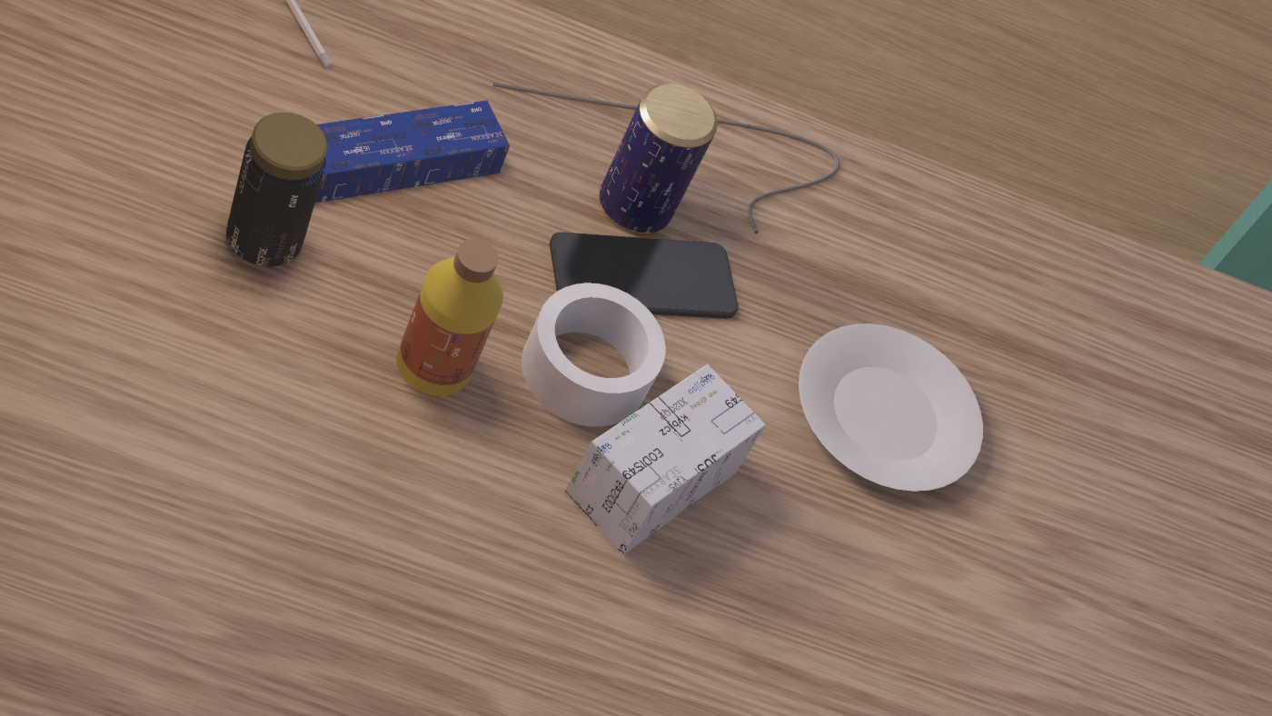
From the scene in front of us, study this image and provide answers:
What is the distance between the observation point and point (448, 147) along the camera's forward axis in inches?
66.16

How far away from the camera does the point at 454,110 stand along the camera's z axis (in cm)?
170.5

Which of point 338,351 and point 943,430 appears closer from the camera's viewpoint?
point 338,351

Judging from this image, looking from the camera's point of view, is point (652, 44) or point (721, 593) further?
point (652, 44)

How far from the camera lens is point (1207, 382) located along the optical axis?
184.6cm

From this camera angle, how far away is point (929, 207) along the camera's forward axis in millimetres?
1864

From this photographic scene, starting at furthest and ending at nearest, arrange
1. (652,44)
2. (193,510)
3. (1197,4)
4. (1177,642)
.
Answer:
(1197,4) > (652,44) > (1177,642) > (193,510)

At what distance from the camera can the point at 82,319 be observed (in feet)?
5.013

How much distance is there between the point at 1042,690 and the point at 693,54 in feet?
5.868

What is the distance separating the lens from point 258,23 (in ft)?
5.725

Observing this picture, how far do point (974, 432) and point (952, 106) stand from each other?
170.6 cm

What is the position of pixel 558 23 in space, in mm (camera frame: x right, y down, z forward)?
(-69, -299, 1853)

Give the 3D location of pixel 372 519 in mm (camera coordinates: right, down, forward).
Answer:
(-192, 117, 1506)

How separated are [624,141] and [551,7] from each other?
154.4 cm

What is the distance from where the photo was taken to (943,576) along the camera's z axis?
5.362ft

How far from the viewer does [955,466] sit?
5.521 ft

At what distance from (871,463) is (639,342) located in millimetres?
212
